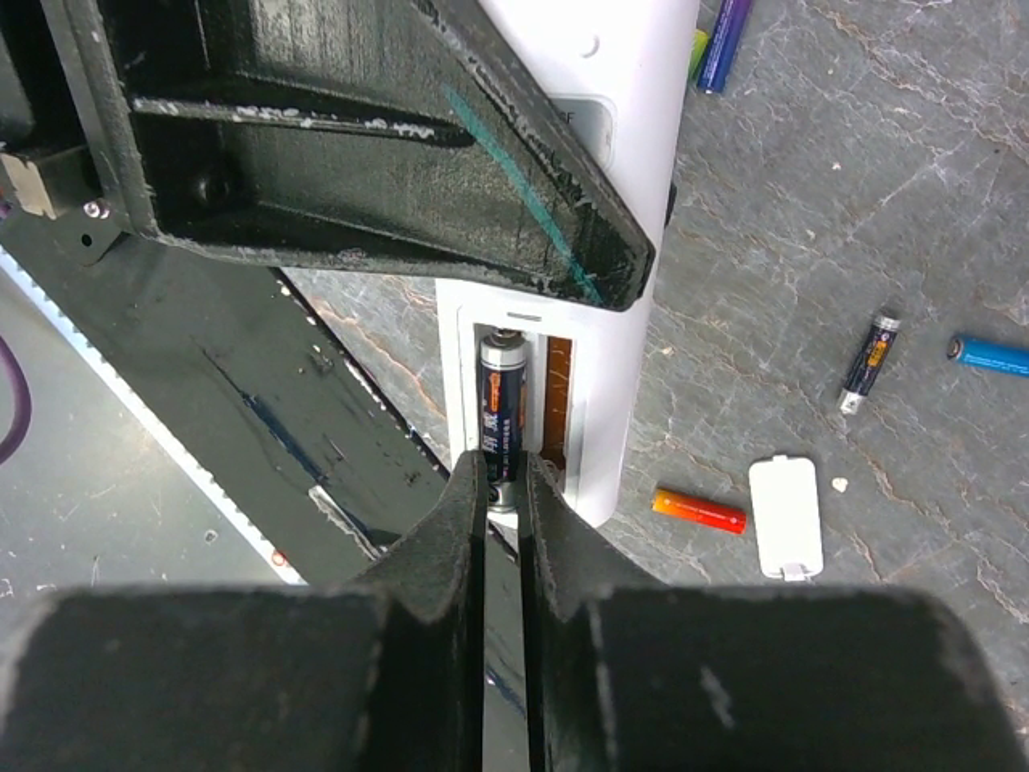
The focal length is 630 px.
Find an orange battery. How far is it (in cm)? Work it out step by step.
Pixel: (669, 502)
Edges: (653, 498), (745, 524)
Apparent span = sqrt((745 - 653)**2 + (524 - 498)**2) = 96 px
Real span ~ 4.2 cm
Depth = focal length * real span / apparent span = 630 * 4.2 / 96 = 27.6 cm
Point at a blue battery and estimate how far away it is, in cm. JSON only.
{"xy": [973, 353], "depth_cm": 24.2}
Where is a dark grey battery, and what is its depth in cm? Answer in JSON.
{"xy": [505, 349], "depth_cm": 12.5}
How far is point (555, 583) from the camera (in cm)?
7.5
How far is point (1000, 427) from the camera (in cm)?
25.8
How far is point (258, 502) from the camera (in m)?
0.350
